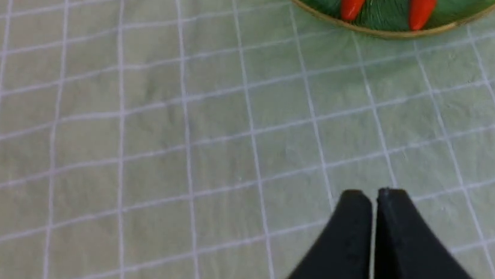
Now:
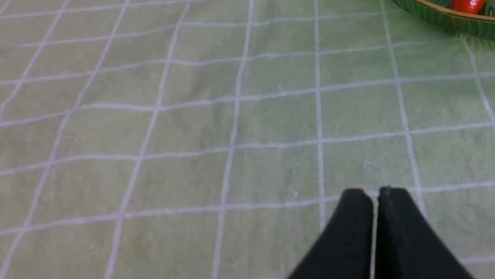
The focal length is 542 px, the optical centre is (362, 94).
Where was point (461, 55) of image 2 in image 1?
[350, 46]
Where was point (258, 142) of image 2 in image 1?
[207, 137]
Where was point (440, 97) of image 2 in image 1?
[335, 86]
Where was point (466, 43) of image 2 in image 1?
[354, 33]
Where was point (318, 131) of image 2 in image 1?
[250, 123]
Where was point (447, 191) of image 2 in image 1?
[341, 165]
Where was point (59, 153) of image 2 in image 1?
[58, 161]
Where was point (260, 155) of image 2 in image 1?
[210, 148]
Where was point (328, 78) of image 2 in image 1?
[252, 74]
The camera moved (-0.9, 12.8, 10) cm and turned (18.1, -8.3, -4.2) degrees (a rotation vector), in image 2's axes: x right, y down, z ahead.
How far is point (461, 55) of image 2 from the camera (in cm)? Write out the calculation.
Match in image 1: (350, 46)
Lens distortion: small
Without the rotation = (350, 46) rotated by (-18.1, 8.3, 4.2) degrees = (427, 222)
Disparity in y = 222 - 55 = 167 px
Pixels from centre = 222 - 94 = 128 px
Depth = (focal length * move down - pixels from centre * move ahead) / disparity = (542 * 12.8 - 128 * 10) / 167 = (6937.6 - 1280) / 167 = 5657.6 / 167 = 33.9 cm
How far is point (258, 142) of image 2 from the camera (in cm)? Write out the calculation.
Match in image 1: (207, 137)
Lens distortion: small
Without the rotation = (207, 137) rotated by (-18.1, 8.3, 4.2) degrees = (272, 306)
Disparity in y = 306 - 142 = 164 px
Pixels from centre = 306 - 94 = 212 px
Depth = (focal length * move down - pixels from centre * move ahead) / disparity = (542 * 12.8 - 212 * 10) / 164 = (6937.6 - 2120) / 164 = 4817.6 / 164 = 29.4 cm
